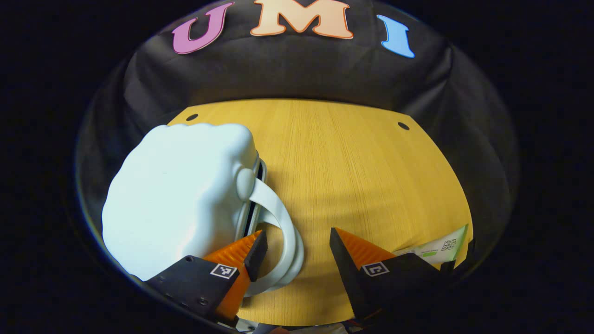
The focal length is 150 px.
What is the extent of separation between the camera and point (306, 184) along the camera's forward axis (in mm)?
250

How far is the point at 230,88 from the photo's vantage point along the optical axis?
0.45 metres

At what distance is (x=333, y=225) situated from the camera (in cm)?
20.1

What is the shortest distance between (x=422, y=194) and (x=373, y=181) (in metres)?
0.14

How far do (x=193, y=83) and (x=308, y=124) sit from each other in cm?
54.9

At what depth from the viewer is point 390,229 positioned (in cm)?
19.2

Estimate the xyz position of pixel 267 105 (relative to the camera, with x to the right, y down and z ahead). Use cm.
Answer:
(-10.0, -25.3, 45.5)

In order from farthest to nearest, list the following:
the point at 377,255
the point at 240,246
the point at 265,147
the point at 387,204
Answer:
the point at 265,147 → the point at 387,204 → the point at 240,246 → the point at 377,255

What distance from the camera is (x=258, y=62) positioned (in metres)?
0.36

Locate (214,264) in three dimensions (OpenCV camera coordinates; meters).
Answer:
(-0.051, 0.066, 0.064)

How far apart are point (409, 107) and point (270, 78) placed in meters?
0.58

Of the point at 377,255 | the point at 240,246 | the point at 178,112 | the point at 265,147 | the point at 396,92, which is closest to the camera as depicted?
the point at 377,255

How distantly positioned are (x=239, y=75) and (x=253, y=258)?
0.59 m

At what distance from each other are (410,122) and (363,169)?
45.3 cm

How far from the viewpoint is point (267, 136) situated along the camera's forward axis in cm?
33.5

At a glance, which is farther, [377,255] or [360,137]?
[360,137]

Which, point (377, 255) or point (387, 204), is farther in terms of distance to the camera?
point (387, 204)

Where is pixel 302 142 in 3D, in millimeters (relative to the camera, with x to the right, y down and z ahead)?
(14, -71, 321)

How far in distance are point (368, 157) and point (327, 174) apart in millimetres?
116

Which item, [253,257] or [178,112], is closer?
[253,257]

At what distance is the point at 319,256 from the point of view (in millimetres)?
169

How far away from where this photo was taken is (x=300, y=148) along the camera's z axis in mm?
308

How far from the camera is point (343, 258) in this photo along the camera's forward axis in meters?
0.09
